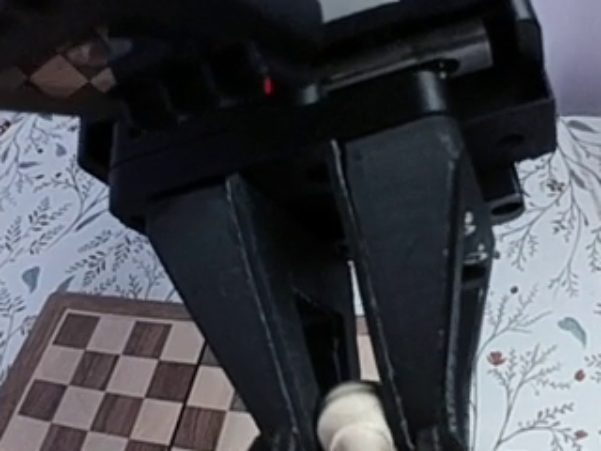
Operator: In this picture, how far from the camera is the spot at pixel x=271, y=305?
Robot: roughly 11.4 cm
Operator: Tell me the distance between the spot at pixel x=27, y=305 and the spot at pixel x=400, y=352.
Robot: roughly 47.7 cm
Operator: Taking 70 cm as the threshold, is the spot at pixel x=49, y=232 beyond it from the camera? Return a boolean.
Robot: false
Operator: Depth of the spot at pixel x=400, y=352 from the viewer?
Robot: roughly 10.6 cm
